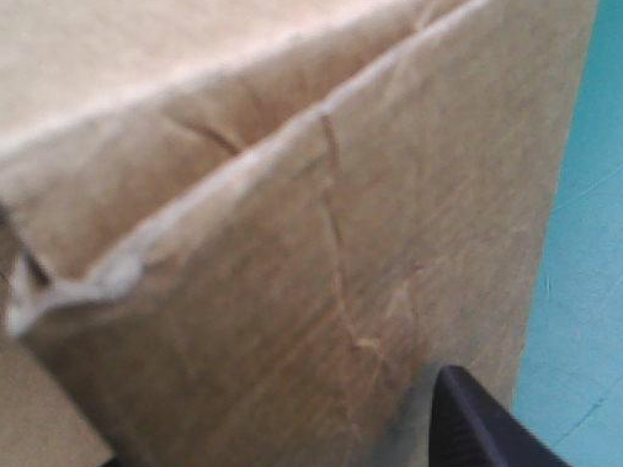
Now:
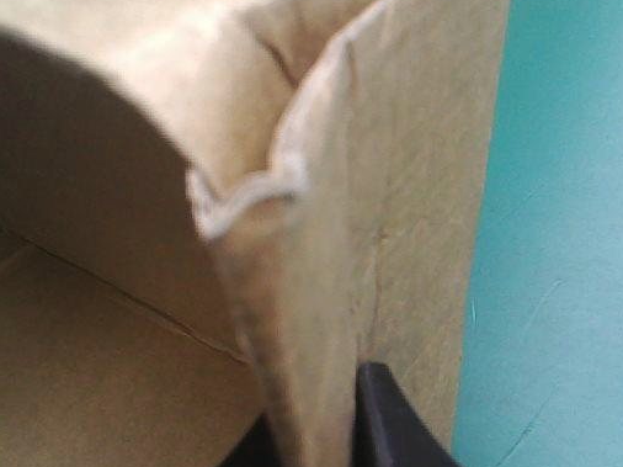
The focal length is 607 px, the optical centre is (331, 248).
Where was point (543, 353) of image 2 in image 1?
[618, 331]
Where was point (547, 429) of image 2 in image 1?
[618, 405]
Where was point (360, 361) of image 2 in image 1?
moved
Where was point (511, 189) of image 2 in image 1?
[593, 165]
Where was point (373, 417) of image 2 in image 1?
on the gripper
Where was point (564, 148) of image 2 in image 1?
out of view
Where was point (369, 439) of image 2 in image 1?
on the gripper
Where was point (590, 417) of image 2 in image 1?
out of view
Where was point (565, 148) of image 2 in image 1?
out of view
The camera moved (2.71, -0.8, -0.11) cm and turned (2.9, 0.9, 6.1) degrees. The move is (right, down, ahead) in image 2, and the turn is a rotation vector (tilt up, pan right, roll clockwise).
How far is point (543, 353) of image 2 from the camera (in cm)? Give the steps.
Same point in image 1: (618, 331)
Lens distortion: small
Without the rotation = (618, 331) rotated by (-2.9, -0.9, -6.1) degrees = (617, 331)
Shift in x = 617 − 543 = 74 px
Pixels from centre = 617 − 331 = 286 px
Depth = (focal length × move right − pixels from centre × move ahead) / shift = (607 × 2.71 − 286 × (-0.11)) / 74 = (1644.97 − (-31.46)) / 74 = 1676.43 / 74 = 22.7 cm
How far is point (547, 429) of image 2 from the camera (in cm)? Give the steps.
Same point in image 1: (618, 405)
Lens distortion: small
Without the rotation = (618, 405) rotated by (-2.9, -0.9, -6.1) degrees = (627, 406)
Shift in x = 627 − 547 = 80 px
Pixels from centre = 627 − 331 = 296 px
Depth = (focal length × move right − pixels from centre × move ahead) / shift = (607 × 2.71 − 296 × (-0.11)) / 80 = (1644.97 − (-32.56)) / 80 = 1677.53 / 80 = 21.0 cm
